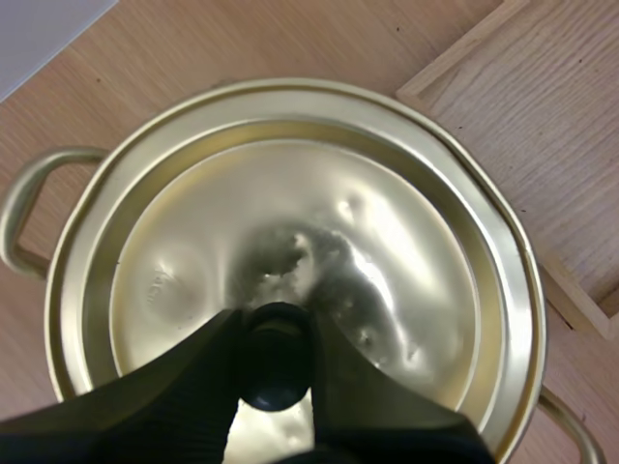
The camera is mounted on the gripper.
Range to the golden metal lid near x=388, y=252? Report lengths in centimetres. 13.2 cm
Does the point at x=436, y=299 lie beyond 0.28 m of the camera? no
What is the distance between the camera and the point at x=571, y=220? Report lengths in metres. 0.198 m
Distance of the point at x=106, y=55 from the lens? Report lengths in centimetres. 21.4 cm
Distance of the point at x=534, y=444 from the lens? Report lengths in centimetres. 20.4 cm
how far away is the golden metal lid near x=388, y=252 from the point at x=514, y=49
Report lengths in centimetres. 14.8 cm
